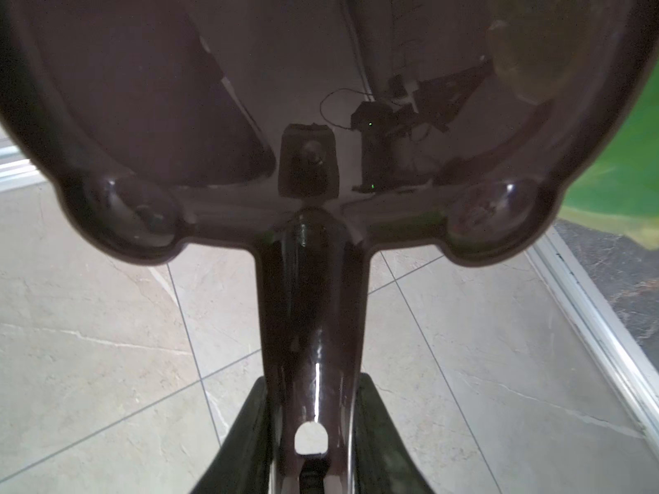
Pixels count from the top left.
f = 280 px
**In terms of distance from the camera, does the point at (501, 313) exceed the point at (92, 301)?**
Yes.

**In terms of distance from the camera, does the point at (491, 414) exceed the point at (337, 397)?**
Yes.

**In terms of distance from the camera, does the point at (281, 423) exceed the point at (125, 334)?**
No.

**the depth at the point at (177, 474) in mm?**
260

